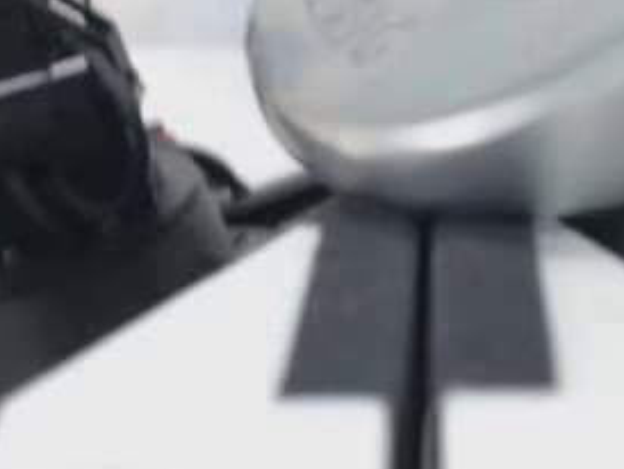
Pick the farther one: the surface at [568, 171] or the surface at [233, 388].
The surface at [568, 171]
Say the depth of the surface at [401, 190]. (in centimetres)
11.0 cm
Is the surface at [486, 165] farther from the camera than the surface at [153, 356], or is it the other way around?
The surface at [486, 165]
Which is more close to camera, the surface at [593, 274] or the surface at [224, 62]?
The surface at [593, 274]
